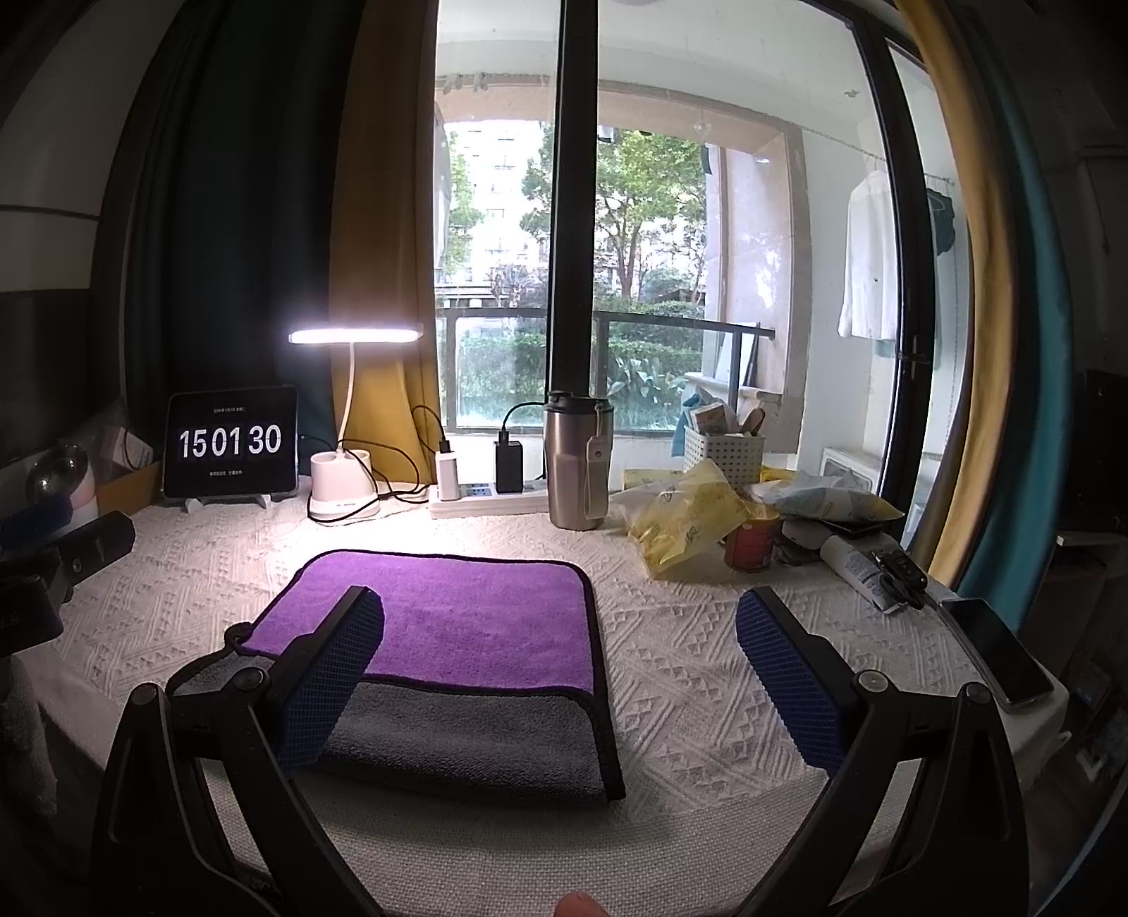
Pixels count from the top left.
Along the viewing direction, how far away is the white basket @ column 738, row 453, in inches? Around 22.1 inches.
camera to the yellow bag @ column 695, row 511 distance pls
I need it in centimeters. Around 40.7 centimeters.
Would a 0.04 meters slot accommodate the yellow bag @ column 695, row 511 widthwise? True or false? False.
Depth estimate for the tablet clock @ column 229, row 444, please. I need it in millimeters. Around 538 millimeters.
